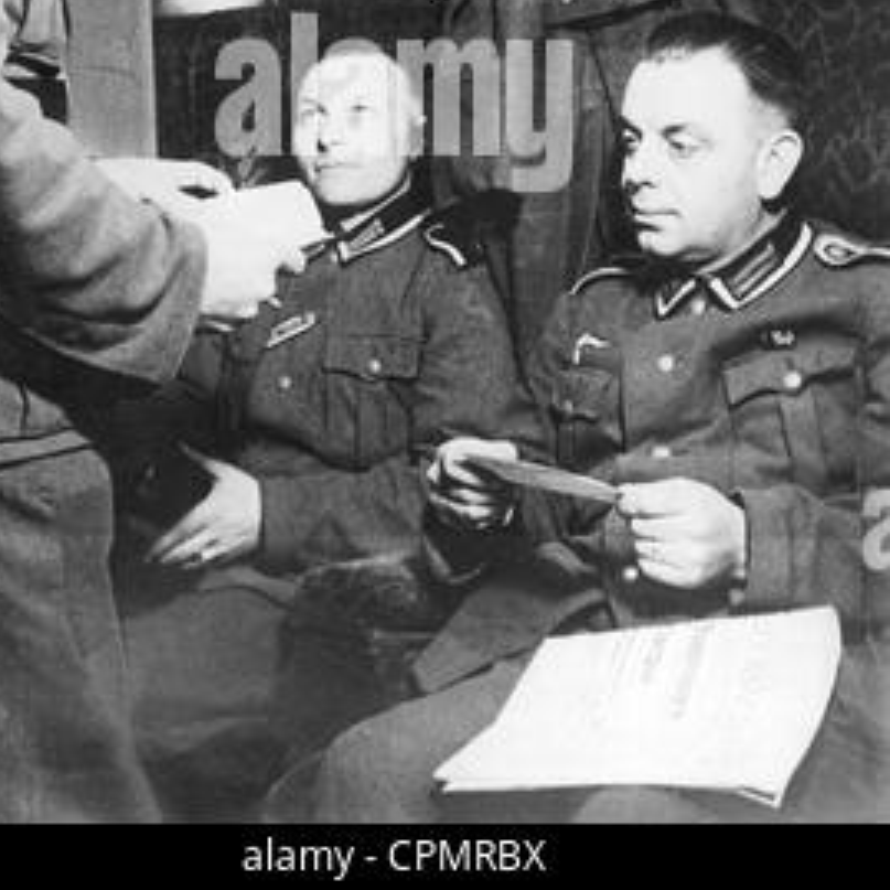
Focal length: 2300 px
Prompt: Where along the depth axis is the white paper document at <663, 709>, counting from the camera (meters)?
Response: 2.011 m.

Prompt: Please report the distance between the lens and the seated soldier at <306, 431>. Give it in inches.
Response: 88.7 in.

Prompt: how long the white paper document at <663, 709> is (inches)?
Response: 14.1 in.

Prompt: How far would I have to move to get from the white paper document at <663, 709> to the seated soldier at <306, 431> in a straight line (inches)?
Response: 17.9 in.

